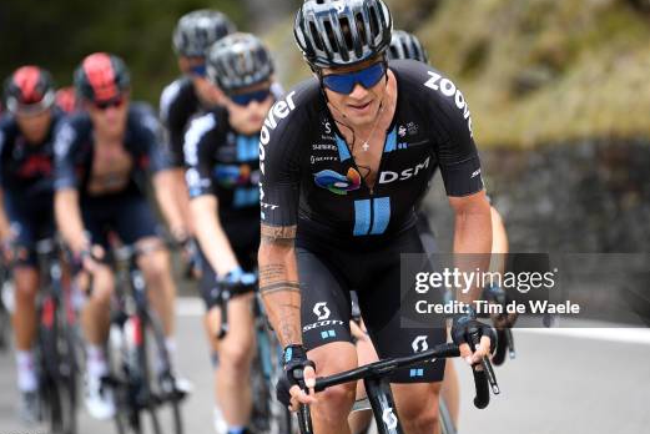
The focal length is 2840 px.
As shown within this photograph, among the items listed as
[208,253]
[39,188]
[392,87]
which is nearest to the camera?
[392,87]

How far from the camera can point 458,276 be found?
9.50m

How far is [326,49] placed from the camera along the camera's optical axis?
9.01 m

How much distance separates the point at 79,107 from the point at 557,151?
5.18m

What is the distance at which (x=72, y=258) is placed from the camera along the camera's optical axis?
16.4 metres

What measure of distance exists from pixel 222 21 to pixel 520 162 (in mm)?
5697

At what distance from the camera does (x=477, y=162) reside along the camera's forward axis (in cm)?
951

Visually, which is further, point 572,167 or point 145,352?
point 572,167

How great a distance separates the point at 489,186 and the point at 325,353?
42.7ft

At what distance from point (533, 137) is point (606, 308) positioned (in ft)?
8.85

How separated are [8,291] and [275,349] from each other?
11023 mm

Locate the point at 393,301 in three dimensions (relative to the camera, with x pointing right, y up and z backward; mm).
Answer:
(246, -302, -10173)

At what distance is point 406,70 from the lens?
31.6 ft

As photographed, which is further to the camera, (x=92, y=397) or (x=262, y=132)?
(x=92, y=397)

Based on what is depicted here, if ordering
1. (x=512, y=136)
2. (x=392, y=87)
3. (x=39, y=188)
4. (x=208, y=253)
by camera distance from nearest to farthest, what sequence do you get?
(x=392, y=87)
(x=208, y=253)
(x=39, y=188)
(x=512, y=136)

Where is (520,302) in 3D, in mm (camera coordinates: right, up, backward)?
(720, -314, -10437)

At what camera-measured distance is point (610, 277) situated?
19810 millimetres

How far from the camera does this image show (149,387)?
14998mm

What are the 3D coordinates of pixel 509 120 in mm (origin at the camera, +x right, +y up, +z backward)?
(1514, 793, -23275)

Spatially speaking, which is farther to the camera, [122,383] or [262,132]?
[122,383]

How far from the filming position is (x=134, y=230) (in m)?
16.8

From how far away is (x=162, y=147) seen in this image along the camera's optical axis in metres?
16.7

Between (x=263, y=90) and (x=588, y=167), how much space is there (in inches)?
319
